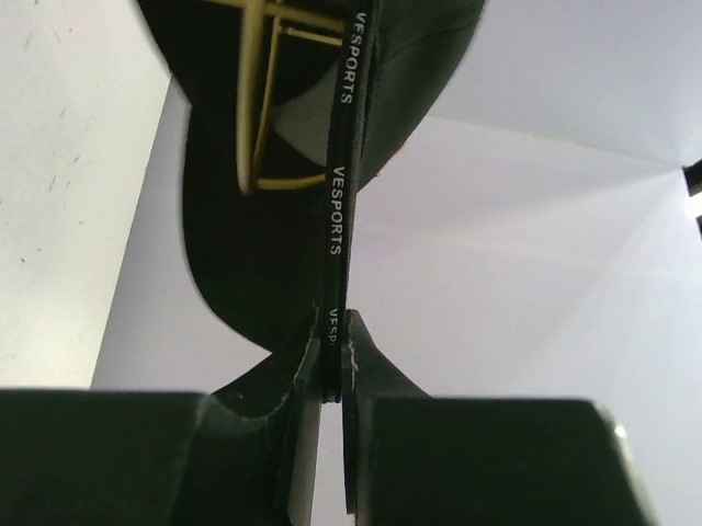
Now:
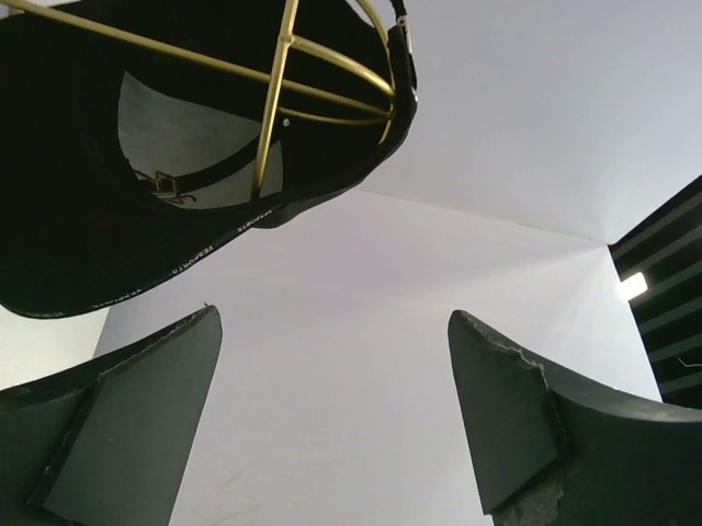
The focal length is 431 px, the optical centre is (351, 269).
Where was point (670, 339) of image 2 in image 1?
out of view
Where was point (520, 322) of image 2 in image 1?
[574, 260]
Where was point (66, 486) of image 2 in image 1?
on the gripper
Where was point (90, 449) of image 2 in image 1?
on the gripper
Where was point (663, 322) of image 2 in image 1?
out of view
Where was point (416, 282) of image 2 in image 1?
[459, 215]
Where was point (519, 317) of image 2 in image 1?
[573, 253]
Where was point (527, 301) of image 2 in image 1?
[583, 236]
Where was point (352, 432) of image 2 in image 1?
hidden
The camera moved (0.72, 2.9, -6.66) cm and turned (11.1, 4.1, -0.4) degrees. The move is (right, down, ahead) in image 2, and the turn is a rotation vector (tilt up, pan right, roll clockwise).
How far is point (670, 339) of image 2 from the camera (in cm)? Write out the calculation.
Same point in image 1: out of view, so can't triangulate
Depth by eye ≈ 201.5 cm
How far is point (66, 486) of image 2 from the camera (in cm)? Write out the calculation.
Same point in image 1: it moves with the camera, so can't triangulate
Depth by eye ≈ 7.0 cm
